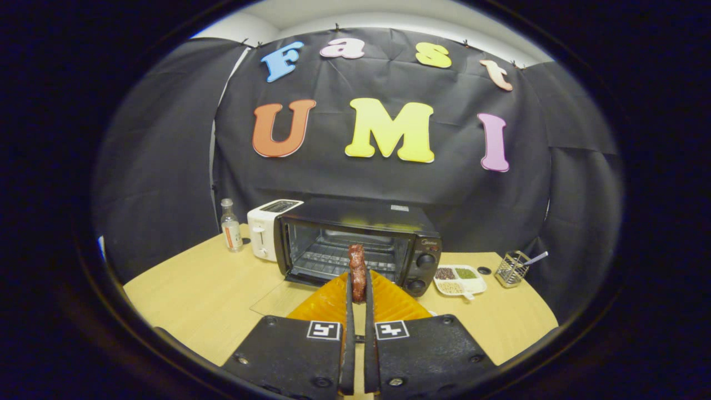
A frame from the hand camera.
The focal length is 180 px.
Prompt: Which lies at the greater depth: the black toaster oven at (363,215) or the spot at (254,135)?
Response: spot at (254,135)

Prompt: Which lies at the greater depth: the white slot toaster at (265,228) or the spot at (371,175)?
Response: spot at (371,175)

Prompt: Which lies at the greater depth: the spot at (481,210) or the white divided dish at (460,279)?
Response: spot at (481,210)

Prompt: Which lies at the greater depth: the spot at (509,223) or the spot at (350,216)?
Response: spot at (509,223)

